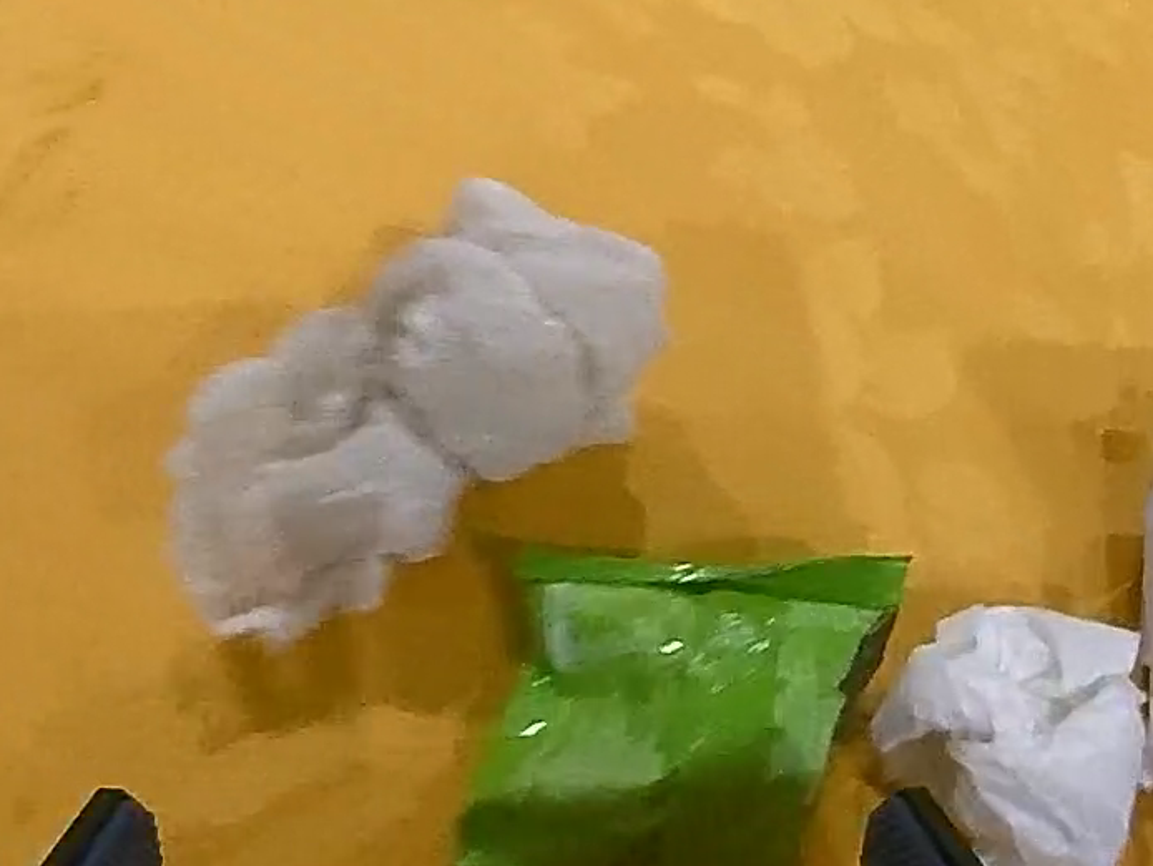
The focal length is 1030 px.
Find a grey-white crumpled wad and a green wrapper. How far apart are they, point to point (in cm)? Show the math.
Grey-white crumpled wad: pixel (414, 426), depth ≈ 15.4 cm
Green wrapper: pixel (675, 718), depth ≈ 14.1 cm
Offset in the image plane ≈ 5.6 cm
Depth offset = 15.4 − 14.1 = 1.3 cm
Total distance = √(offset in the image plane² + depth offset²) = √(5.6² + 1.3²) = 5.7 cm
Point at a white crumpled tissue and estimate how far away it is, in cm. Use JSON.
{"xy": [1022, 735], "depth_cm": 12.9}
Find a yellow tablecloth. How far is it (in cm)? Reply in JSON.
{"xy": [675, 102], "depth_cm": 25.0}
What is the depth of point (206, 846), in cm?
14.9
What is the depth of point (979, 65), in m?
0.268
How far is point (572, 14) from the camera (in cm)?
27.5
